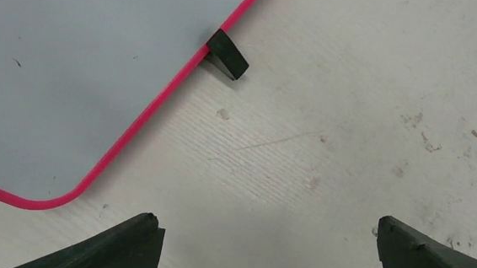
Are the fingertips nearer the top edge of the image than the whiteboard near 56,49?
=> no
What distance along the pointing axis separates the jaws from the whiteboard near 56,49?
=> 77 mm
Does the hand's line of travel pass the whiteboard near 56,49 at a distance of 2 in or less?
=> no
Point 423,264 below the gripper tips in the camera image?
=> yes
